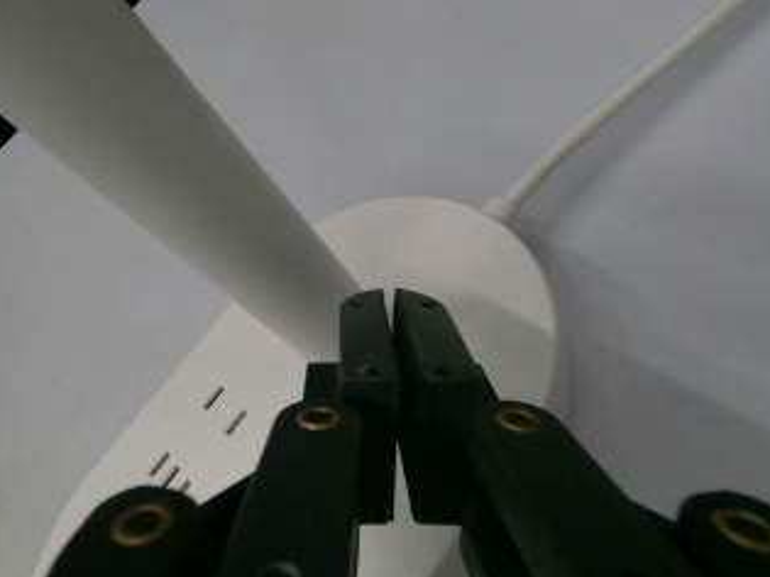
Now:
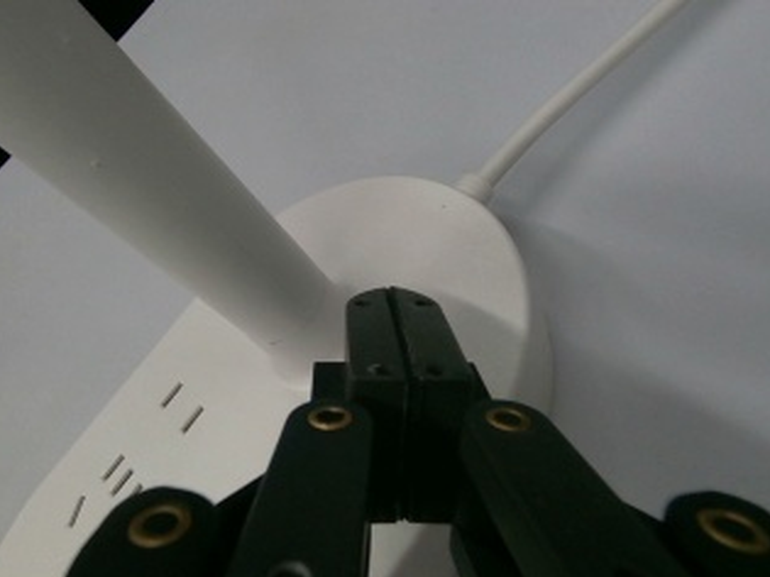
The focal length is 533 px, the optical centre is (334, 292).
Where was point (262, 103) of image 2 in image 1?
[282, 98]
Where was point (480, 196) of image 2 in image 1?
[504, 219]
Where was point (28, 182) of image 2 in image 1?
[38, 162]
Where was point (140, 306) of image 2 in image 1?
[164, 299]
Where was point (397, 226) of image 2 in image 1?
[432, 247]
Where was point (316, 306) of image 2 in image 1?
hidden
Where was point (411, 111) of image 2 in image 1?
[435, 119]
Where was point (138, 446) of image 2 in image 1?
[182, 445]
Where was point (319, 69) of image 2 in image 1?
[339, 67]
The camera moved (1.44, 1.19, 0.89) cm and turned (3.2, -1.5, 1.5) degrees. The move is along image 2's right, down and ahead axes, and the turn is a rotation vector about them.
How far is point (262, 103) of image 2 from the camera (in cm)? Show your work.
Match in image 1: (282, 98)
Lens distortion: small
Corrected for the turn = (282, 98) rotated by (-3.2, 1.5, -1.5) degrees = (292, 133)
Disparity in x = 292 - 262 = 30 px
Pixels from centre = 292 - 334 = -42 px
Depth = (focal length · move right - pixels from centre · move ahead) / disparity = (533 · 1.44 - (-42) · 0.89) / 30 = (767.52 - (-37.38)) / 30 = 804.9 / 30 = 26.8 cm
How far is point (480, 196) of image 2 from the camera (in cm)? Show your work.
Match in image 1: (504, 219)
Lens distortion: small
Corrected for the turn = (504, 219) rotated by (-3.2, 1.5, -1.5) degrees = (517, 244)
Disparity in y = 244 - 196 = 48 px
Pixels from centre = 244 - 292 = -48 px
Depth = (focal length · move down - pixels from centre · move ahead) / disparity = (533 · 1.19 - (-48) · 0.89) / 48 = (634.27 - (-42.72)) / 48 = 676.99 / 48 = 14.1 cm
